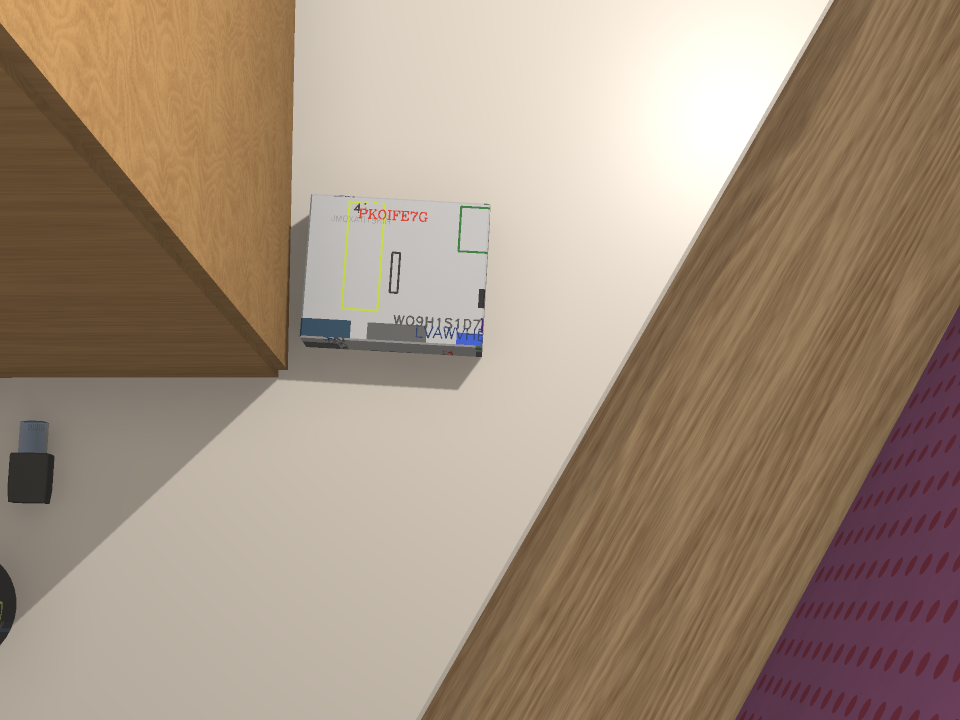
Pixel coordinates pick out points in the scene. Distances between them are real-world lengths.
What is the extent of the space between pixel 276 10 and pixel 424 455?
0.702 feet

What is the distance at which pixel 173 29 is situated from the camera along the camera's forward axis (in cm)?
44.9

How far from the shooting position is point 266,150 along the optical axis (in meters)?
0.641

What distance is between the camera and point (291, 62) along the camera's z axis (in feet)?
2.376

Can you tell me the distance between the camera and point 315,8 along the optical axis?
73.9cm

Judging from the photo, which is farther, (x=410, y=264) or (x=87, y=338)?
(x=410, y=264)

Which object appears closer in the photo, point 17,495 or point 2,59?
point 2,59

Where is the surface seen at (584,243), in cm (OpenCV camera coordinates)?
(5.0, -5.6, 71.9)

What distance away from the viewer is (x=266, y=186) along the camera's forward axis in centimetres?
64.1

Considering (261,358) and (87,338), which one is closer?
(87,338)

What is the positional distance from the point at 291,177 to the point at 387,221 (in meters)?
0.062

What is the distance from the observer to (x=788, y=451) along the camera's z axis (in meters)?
1.453

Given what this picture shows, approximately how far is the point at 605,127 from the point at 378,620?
0.852ft

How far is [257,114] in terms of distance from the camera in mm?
615

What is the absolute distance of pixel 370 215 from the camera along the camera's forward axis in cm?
69.3

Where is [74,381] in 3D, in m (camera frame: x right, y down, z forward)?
(-0.192, 0.010, 0.709)

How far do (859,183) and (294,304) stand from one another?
3.028 feet

